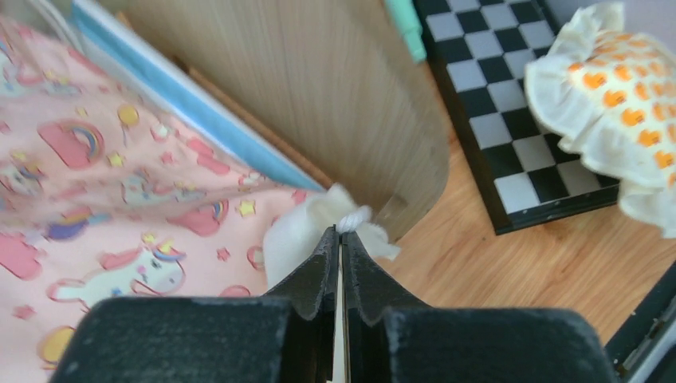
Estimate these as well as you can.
<question>Give the 3D distance separating the surface at x=605, y=118 and the surface at x=88, y=116. Report lengths in cm.</question>
<answer>39.3 cm</answer>
<question>What distance is there between the surface at x=514, y=250 and the surface at x=339, y=100 in cm?</question>
<answer>26.9 cm</answer>
<question>Quick check: how far is the surface at x=288, y=260 from the surface at x=96, y=102 in cm?</question>
<answer>18.7 cm</answer>
<question>depth from camera for the surface at x=288, y=260
Report lengths in cm.</question>
<answer>17.7 cm</answer>
